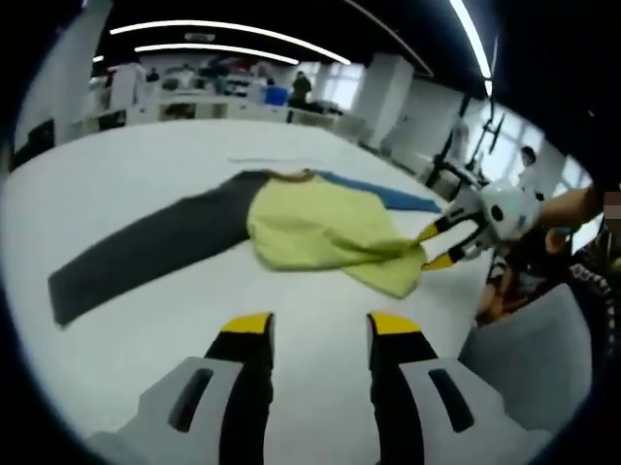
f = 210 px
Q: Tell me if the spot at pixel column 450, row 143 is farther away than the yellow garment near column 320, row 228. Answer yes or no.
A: Yes
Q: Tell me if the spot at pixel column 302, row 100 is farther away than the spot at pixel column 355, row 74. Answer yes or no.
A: No
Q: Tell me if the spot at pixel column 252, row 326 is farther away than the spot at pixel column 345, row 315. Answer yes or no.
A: No
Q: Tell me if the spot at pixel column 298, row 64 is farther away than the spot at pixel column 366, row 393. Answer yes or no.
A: Yes
